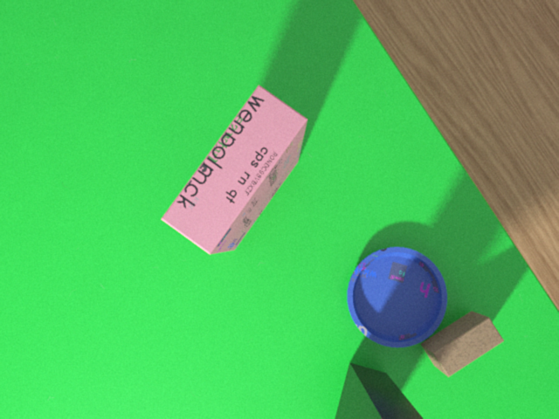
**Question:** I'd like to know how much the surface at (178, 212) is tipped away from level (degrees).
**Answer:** 0°

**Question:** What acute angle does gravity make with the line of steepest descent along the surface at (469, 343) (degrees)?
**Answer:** 90°

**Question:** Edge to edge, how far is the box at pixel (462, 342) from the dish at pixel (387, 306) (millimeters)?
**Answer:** 5 millimetres

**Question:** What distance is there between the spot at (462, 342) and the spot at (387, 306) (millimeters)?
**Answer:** 70 millimetres

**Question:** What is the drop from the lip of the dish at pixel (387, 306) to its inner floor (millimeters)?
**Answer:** 12 millimetres

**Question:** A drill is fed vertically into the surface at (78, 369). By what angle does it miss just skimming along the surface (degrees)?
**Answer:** 90°

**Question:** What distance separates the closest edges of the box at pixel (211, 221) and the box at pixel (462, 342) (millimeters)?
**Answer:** 182 millimetres

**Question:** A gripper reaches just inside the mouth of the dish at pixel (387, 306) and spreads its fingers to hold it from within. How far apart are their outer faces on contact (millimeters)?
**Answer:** 77 millimetres

